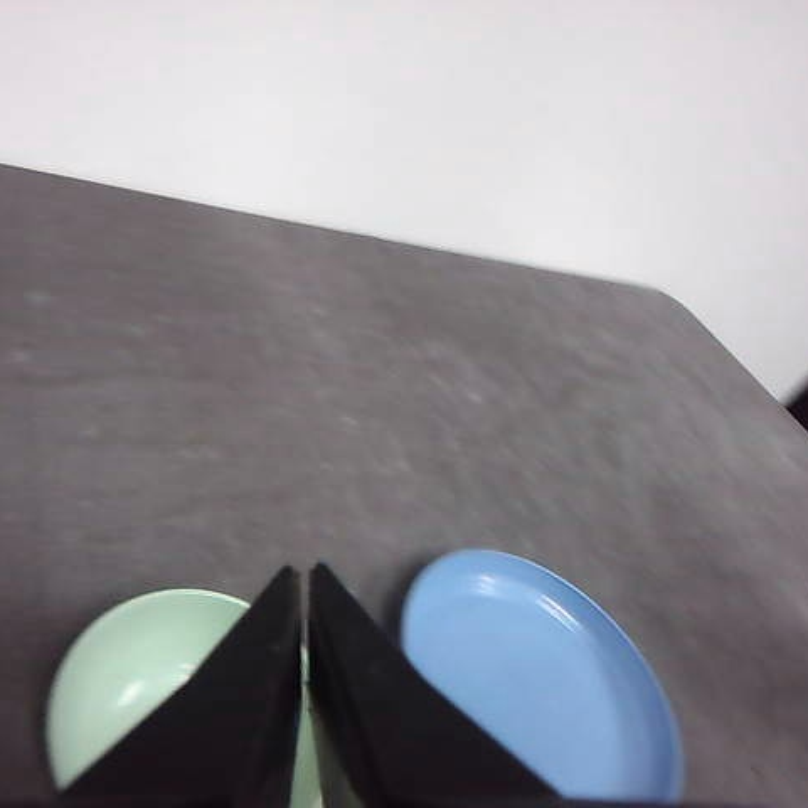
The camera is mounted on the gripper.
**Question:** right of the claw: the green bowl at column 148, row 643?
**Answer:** no

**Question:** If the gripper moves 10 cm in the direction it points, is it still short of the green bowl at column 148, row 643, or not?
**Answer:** yes

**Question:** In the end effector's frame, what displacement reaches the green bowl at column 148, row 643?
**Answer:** left 8.2 cm, down 18.3 cm and forward 22.2 cm

